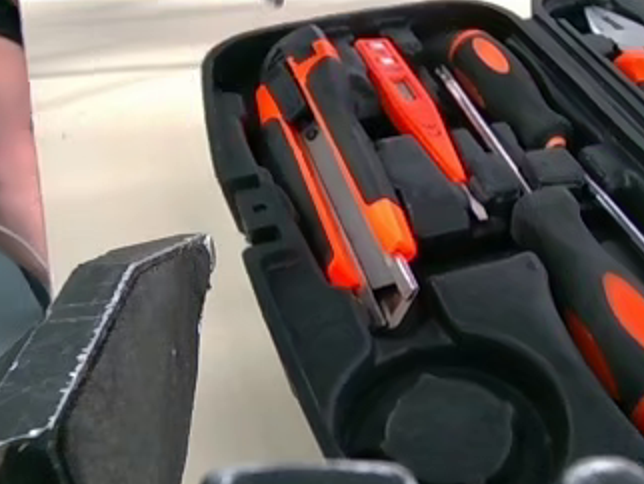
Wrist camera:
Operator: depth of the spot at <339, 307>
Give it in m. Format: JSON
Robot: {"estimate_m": 0.233}
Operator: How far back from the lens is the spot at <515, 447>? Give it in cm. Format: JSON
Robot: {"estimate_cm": 19.9}
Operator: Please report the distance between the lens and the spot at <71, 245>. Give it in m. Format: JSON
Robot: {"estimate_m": 0.294}
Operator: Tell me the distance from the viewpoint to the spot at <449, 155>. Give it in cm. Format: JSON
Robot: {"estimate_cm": 28.5}
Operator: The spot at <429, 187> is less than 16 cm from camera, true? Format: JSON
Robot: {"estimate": false}
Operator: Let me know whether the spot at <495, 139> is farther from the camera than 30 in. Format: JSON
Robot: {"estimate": false}
